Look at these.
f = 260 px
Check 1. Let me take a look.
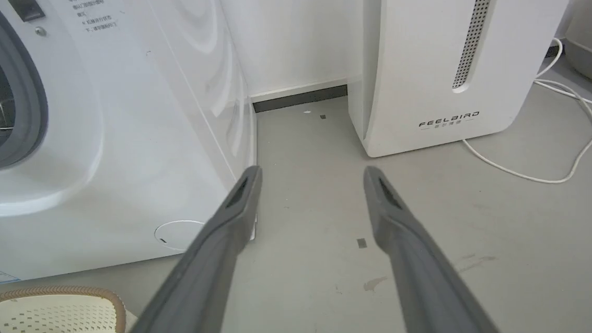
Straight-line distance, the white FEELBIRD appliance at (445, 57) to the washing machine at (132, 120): 52 cm.
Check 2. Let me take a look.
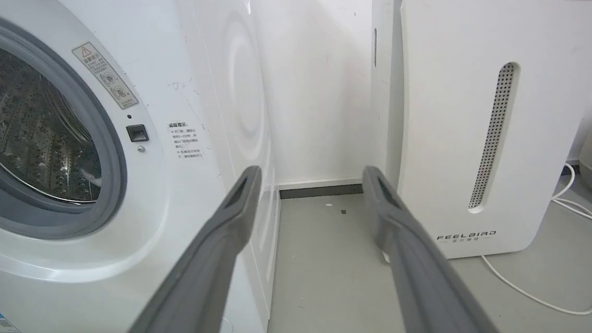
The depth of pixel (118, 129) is 34 cm.
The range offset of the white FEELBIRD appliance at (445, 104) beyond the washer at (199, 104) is 15 cm.
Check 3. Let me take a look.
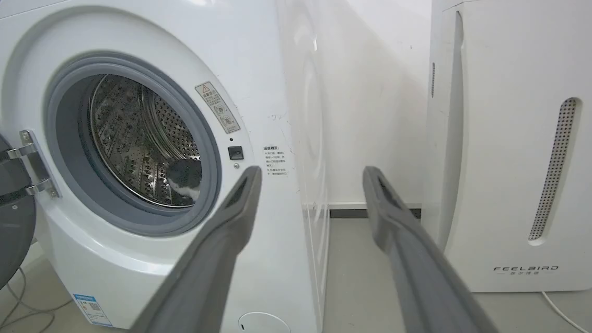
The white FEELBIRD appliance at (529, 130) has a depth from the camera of 44 cm.
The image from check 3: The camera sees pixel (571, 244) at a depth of 52 cm.
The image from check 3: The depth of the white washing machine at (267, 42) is 32 cm.
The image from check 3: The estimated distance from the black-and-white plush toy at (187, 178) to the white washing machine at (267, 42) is 42 cm.
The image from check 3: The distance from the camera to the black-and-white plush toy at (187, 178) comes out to 62 cm.
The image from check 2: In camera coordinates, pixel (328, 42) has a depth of 73 cm.
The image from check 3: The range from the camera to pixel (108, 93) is 53 cm.
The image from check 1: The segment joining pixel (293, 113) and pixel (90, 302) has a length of 71 cm.
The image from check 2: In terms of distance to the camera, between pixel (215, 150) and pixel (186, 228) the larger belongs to pixel (186, 228).
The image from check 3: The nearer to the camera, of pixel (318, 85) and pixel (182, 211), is pixel (182, 211).
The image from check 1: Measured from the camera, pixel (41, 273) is 55 cm away.
